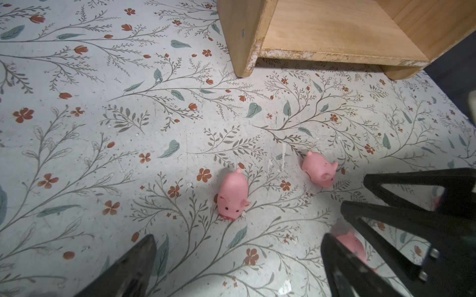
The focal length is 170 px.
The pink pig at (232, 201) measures 3.1 centimeters across.
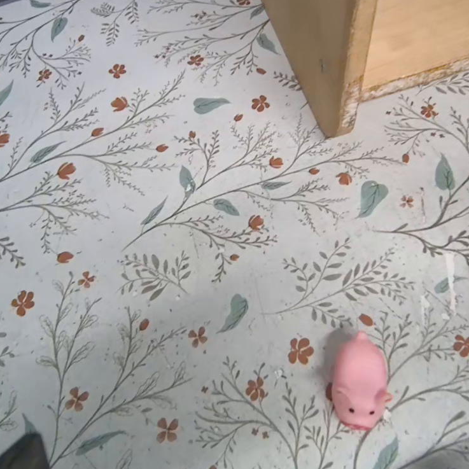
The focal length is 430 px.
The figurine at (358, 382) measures 3.2 centimeters across.
